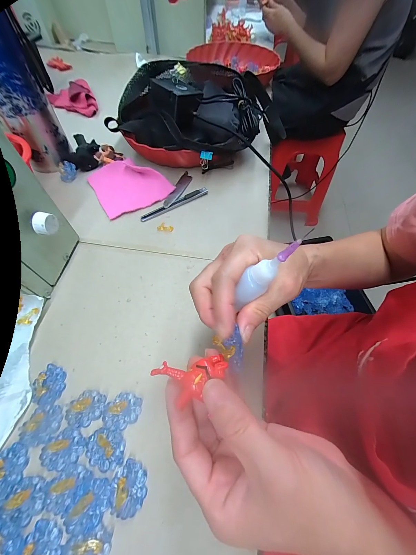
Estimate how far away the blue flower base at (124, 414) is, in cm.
23.4
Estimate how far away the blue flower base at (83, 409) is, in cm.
23.4
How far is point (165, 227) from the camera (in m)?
0.361
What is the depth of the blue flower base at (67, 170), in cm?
42.1
